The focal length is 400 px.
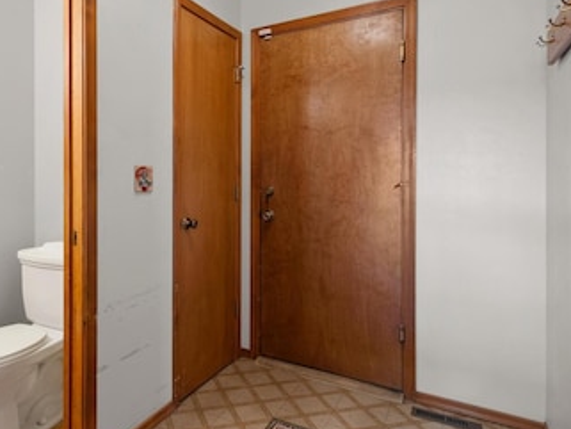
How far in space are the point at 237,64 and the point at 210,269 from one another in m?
1.30

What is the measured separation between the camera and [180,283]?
2.07m

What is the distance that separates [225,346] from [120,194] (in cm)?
131

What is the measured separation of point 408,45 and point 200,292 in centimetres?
173

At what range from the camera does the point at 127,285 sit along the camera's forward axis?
171 centimetres

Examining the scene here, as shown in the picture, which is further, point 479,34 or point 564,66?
point 479,34

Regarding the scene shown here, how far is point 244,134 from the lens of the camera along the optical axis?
257cm

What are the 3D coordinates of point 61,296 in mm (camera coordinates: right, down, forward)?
(-1152, 410, 1913)

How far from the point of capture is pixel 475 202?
85.1 inches

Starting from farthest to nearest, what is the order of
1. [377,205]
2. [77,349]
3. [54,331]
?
1. [377,205]
2. [54,331]
3. [77,349]

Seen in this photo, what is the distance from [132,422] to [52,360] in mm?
577

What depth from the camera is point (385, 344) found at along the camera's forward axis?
240cm

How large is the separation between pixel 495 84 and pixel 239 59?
55.4 inches

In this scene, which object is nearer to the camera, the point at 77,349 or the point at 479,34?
the point at 77,349

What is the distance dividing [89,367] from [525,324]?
6.39ft

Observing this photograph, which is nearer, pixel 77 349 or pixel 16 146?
pixel 77 349

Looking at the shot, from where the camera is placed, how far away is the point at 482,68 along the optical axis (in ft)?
6.82

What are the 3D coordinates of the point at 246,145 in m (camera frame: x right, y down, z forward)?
(-0.29, -0.46, 2.57)

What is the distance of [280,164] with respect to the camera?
8.25 feet

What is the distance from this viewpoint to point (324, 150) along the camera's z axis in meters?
2.40

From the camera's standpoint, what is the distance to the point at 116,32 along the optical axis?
1538 mm

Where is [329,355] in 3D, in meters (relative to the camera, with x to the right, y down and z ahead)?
(0.21, 0.80, 2.53)

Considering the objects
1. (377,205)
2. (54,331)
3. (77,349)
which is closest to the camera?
(77,349)
